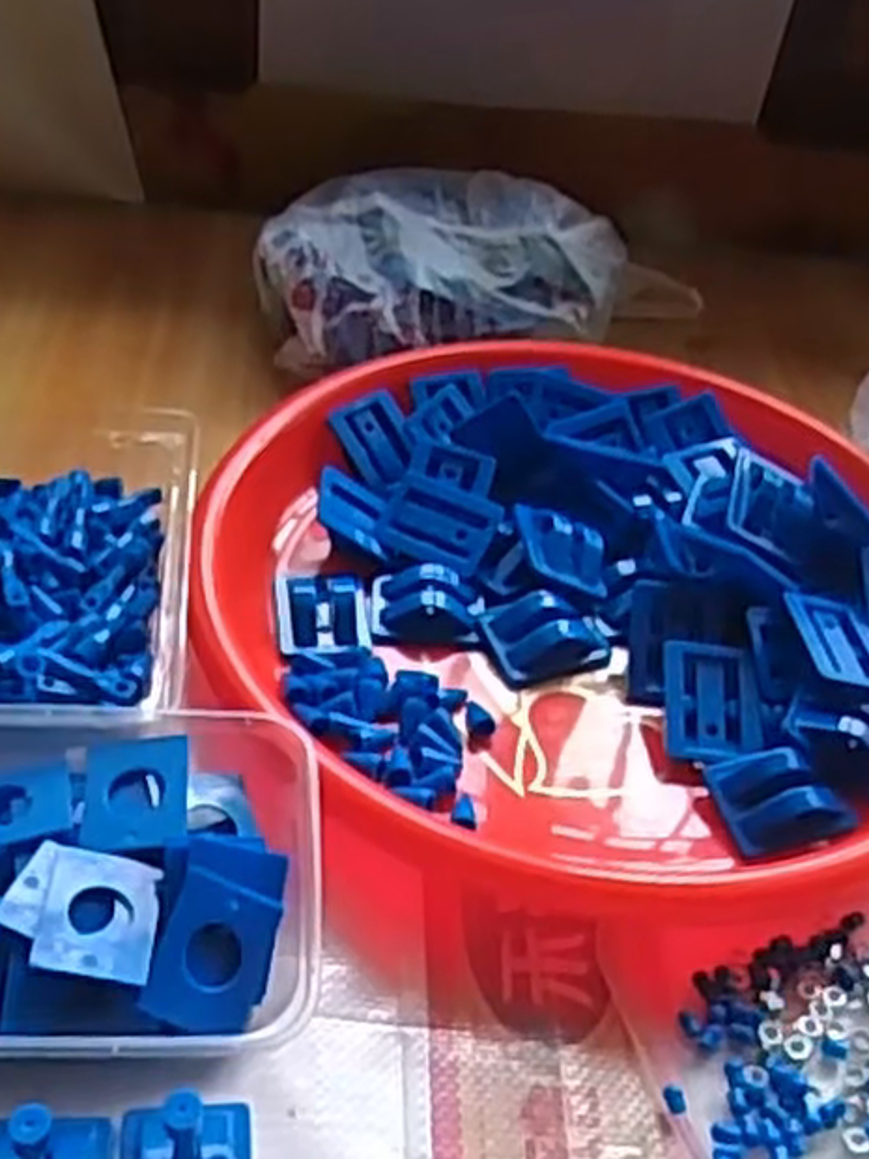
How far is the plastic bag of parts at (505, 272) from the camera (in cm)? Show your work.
Opposite edges: (276, 355), (702, 299)
Real size ≈ 21.5 cm
Apparent size = sqrt((702 - 276)^2 + (355 - 299)^2) = 430 px
Focal length ≈ 1320 px
Depth = focal length * real size / apparent size = 1320 * 21.5 / 430 = 66.0 cm
